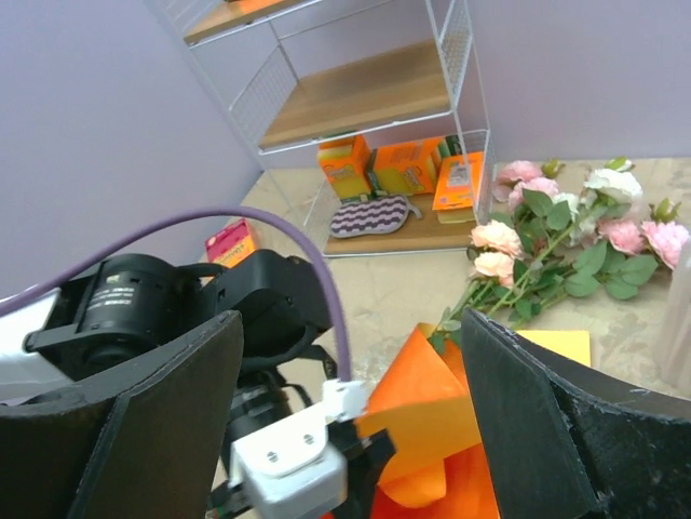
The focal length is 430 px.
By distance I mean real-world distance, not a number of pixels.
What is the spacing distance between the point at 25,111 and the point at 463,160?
72.8cm

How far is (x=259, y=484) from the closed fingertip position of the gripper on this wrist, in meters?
0.10

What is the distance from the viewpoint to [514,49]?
23.99 inches

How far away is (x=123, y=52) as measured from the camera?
31.72 inches

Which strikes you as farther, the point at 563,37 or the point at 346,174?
the point at 346,174

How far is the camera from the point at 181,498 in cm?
9.5

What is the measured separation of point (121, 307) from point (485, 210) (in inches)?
21.51

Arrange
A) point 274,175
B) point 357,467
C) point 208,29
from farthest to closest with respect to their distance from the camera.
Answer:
point 274,175, point 208,29, point 357,467

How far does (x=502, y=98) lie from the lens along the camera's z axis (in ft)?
2.23

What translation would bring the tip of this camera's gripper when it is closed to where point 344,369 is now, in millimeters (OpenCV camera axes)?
(-3, 36, 74)

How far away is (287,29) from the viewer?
74.4cm

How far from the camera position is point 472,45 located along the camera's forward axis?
62.9 cm

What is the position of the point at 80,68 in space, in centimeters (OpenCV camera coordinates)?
(-48.8, -35.1, 74.7)

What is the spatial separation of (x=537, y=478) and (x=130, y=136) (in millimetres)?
937

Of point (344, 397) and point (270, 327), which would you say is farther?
point (270, 327)

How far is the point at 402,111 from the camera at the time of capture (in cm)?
52.5

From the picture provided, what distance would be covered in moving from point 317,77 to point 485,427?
696mm

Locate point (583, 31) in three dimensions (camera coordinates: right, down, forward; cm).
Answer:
(30.3, -30.9, 55.5)

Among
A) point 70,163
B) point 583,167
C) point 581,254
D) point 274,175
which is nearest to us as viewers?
point 581,254

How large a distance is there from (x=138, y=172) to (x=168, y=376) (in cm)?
88.7

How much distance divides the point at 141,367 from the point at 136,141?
0.89 metres

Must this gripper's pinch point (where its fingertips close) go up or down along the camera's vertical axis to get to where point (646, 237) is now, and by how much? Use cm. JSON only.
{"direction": "up", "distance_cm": 5.3}

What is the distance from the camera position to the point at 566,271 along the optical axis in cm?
55.0

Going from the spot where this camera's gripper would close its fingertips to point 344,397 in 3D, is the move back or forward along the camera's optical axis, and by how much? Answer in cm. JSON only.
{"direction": "forward", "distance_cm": 7.1}

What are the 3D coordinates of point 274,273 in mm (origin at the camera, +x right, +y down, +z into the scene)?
(-48, 4, 260)

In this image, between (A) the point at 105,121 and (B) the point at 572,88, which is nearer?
(B) the point at 572,88

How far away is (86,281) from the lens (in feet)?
0.89
